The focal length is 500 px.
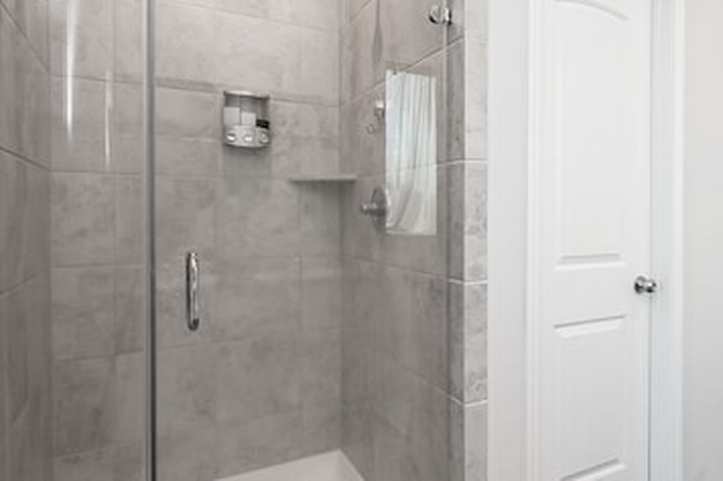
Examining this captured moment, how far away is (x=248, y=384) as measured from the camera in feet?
6.13

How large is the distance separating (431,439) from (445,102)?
1.02m

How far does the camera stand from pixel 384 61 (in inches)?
62.1

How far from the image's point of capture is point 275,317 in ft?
5.97

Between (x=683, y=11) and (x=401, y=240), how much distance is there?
4.44 feet

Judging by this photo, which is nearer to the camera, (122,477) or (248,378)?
(122,477)

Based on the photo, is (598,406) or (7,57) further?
(598,406)

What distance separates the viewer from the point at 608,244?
5.40 ft

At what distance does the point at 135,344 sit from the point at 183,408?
337 millimetres

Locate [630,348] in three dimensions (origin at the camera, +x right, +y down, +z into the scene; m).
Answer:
(1.01, 0.40, 1.71)

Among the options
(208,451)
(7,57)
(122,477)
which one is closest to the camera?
(7,57)

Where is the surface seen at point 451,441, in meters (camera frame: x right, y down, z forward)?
(0.28, 0.58, 1.45)

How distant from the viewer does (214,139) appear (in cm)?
162

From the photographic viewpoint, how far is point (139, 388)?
150 centimetres

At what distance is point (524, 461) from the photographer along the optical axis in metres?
1.46

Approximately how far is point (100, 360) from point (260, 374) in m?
0.50

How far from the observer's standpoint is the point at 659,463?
1706 millimetres

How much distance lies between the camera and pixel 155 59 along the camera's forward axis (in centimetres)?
146

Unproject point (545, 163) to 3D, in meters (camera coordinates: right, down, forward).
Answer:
(0.61, -0.26, 1.55)

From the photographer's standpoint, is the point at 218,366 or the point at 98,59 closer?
the point at 98,59

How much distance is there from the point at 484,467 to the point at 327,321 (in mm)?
737

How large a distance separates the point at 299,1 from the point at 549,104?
34.0 inches

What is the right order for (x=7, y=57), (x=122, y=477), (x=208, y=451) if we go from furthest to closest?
(x=208, y=451) → (x=122, y=477) → (x=7, y=57)
